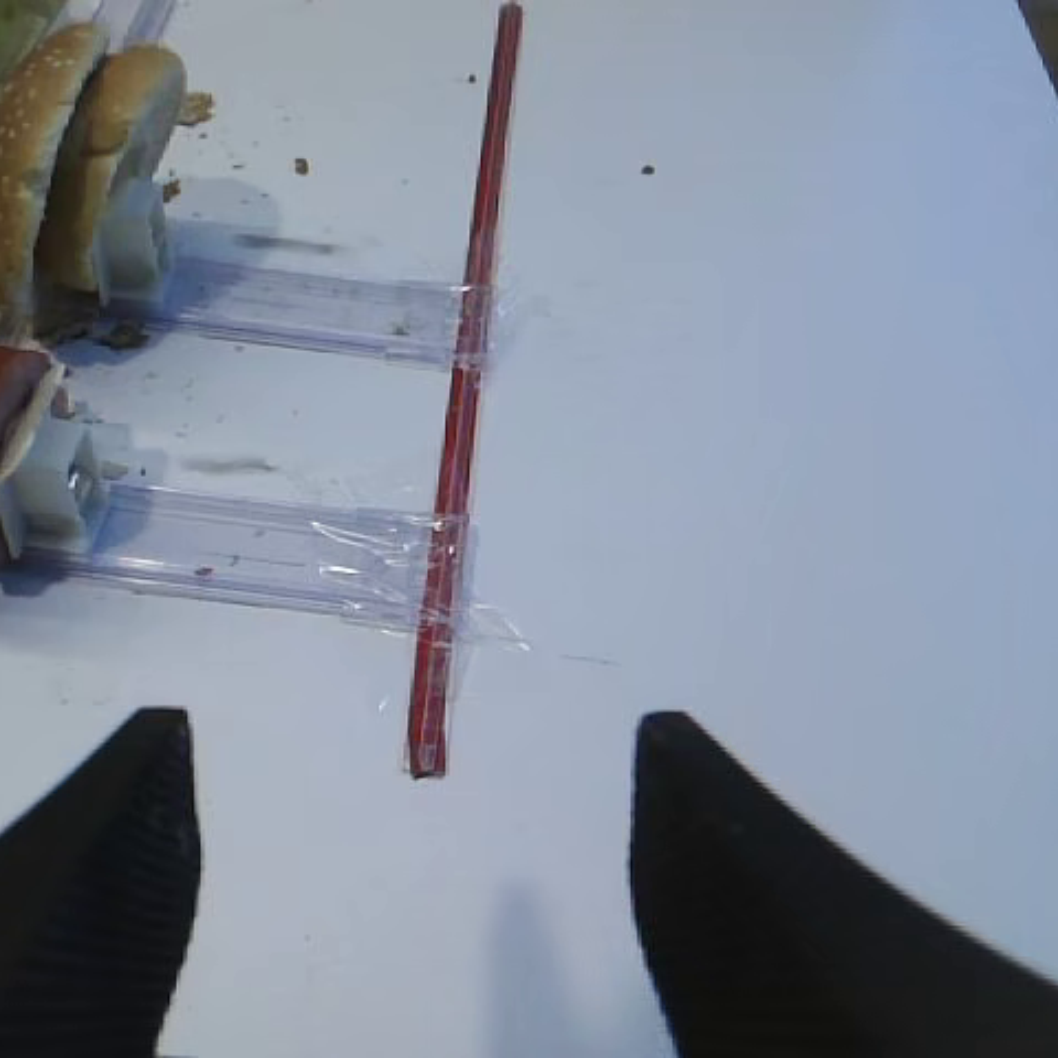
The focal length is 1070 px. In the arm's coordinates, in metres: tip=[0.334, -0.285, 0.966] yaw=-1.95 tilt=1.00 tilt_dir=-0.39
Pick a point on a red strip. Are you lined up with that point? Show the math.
Red strip: at (461, 419)
Where the gripper would land if it went straight down: (388, 1049)
Error right in the image ≈ 0.022 m
Error up in the image ≈ 0.197 m
Image right, in the arm's axes = (cos(yaw), sin(yaw)) = (cos(-1.95), sin(-1.95)) = (-0.370, -0.929)
Image up, in the arm's axes = (-sin(yaw), cos(yaw)) = (0.929, -0.370)
Move = error right × image right + error up × image up = 0.022 × (-0.370, -0.929) + 0.197 × (0.929, -0.370) = (0.175, -0.093) m
Target = tip + move = (0.334, -0.285) + (0.175, -0.093) = (0.509, -0.378) m
Distance to move = √(0.175² + (-0.093)²) = 0.198 m
Lined up (within 0.02 m)? 0.198 ≥ 0.02, so no
